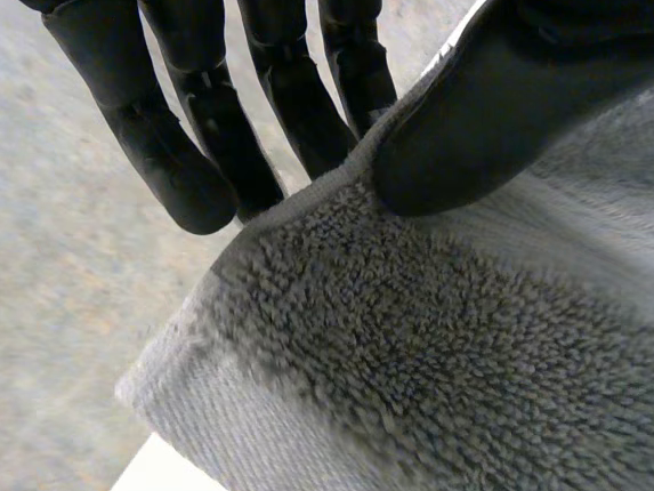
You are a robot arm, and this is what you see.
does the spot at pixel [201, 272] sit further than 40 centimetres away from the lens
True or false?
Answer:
true
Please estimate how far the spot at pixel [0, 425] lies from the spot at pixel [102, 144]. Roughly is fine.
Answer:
approximately 37 centimetres
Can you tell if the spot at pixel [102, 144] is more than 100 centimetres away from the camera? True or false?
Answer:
false
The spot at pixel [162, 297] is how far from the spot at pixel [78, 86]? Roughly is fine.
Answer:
approximately 30 centimetres
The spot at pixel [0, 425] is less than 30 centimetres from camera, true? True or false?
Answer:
false
